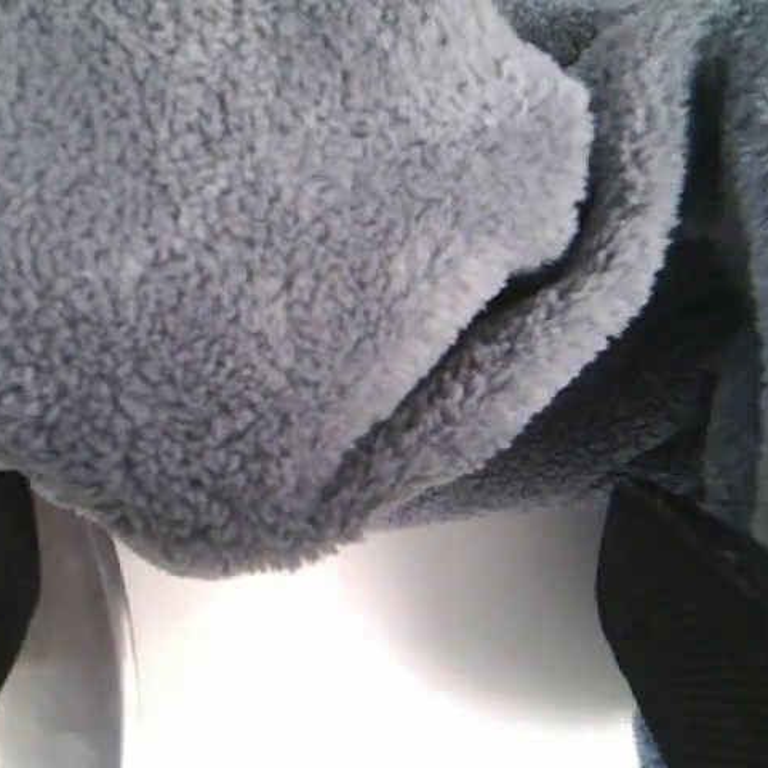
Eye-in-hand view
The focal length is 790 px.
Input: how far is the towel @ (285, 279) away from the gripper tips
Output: roughly 1.8 in
